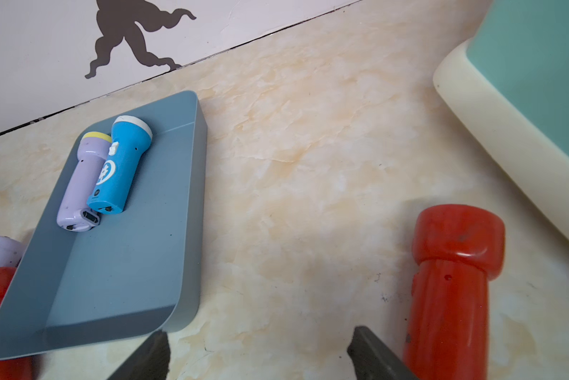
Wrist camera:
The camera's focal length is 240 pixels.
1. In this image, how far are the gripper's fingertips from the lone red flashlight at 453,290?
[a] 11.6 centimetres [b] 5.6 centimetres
[a]
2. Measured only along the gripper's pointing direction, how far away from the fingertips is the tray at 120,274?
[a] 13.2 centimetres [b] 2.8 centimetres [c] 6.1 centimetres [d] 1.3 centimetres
[a]
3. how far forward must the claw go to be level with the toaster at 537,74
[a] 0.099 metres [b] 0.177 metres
[a]
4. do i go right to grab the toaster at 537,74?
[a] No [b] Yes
[b]
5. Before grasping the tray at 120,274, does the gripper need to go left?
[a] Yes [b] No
[a]
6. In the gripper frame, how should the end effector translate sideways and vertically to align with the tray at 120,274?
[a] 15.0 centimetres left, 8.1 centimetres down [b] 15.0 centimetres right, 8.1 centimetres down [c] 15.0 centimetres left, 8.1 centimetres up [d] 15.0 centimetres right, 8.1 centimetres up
[a]
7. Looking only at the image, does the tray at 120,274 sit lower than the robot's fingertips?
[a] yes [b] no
[b]
